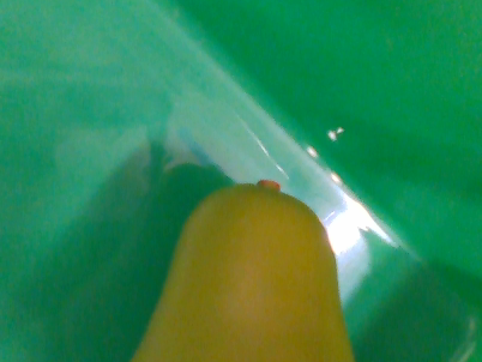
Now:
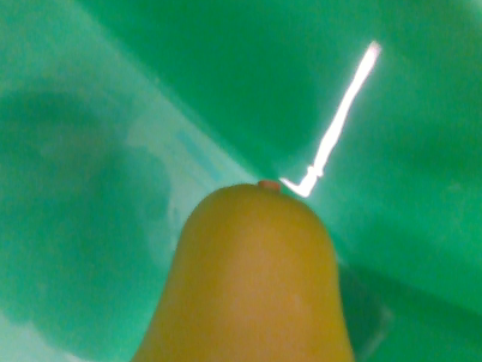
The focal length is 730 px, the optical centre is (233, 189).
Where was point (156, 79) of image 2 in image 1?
[176, 11]
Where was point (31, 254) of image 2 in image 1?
[8, 246]
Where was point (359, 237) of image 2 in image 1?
[447, 225]
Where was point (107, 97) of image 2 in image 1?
[110, 34]
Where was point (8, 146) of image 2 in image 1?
out of view
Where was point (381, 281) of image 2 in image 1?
[471, 282]
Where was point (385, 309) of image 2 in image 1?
[471, 319]
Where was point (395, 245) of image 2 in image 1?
out of view
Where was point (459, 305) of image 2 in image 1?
out of view
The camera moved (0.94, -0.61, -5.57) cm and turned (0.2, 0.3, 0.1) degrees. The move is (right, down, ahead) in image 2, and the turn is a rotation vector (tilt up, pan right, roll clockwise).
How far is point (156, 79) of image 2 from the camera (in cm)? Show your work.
Match in image 1: (176, 11)
Lens distortion: small
Without the rotation = (176, 11) rotated by (-0.2, -0.3, -0.1) degrees = (172, 14)
Parallax in y = 14 - 79 = -65 px
Pixels from centre = 14 - 189 = -175 px
Depth = (focal length * move down - pixels from centre * move ahead) / parallax = (730 * (-0.61) - (-175) * (-5.57)) / (-65) = (-445.3 - 974.75) / (-65) = -1420.05 / (-65) = 21.8 cm
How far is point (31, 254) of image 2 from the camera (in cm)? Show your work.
Match in image 1: (8, 246)
Lens distortion: small
Without the rotation = (8, 246) rotated by (-0.2, -0.3, -0.1) degrees = (4, 249)
Parallax in x = 4 - 31 = -27 px
Pixels from centre = 4 - 233 = -229 px
Depth = (focal length * move right - pixels from centre * move ahead) / parallax = (730 * 0.94 - (-229) * (-5.57)) / (-27) = (686.2 - 1275.53) / (-27) = -589.33 / (-27) = 21.8 cm
